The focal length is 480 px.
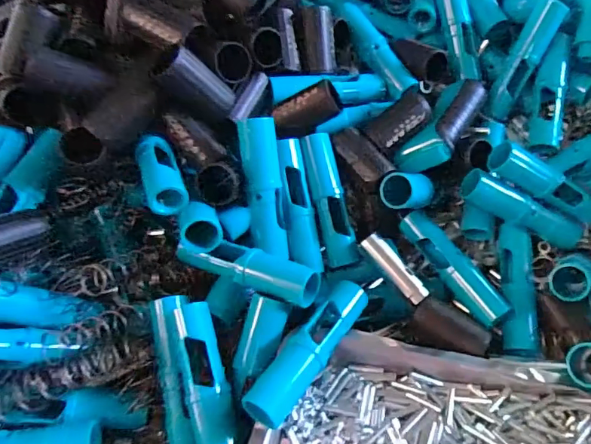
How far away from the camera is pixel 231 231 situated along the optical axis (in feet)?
1.356

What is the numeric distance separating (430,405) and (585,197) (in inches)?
9.77

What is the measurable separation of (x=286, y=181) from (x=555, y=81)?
11.31 inches

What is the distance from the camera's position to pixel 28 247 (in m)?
0.376

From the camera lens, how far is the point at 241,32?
416mm

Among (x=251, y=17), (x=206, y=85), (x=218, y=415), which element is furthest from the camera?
(x=251, y=17)

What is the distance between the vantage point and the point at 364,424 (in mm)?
344

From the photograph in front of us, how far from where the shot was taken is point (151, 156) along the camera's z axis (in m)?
0.393

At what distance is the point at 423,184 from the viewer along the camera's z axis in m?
0.444

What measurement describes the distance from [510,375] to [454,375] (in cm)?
4.3

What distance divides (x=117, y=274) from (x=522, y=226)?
13.96 inches

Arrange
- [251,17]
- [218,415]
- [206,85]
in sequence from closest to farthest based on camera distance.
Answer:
[218,415] → [206,85] → [251,17]

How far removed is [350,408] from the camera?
1.158 feet

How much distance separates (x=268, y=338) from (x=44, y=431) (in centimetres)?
16.7

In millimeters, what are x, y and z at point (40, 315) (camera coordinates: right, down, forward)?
(-191, 70, 378)

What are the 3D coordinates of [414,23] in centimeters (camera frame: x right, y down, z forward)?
(12.9, -21.2, 50.2)

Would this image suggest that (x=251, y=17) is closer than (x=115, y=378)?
No

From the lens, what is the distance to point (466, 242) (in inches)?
17.90

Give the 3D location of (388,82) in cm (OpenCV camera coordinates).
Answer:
(9.5, -14.1, 47.8)

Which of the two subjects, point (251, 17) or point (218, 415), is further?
point (251, 17)

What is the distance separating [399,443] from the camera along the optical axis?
333 mm

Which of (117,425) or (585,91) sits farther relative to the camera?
(585,91)
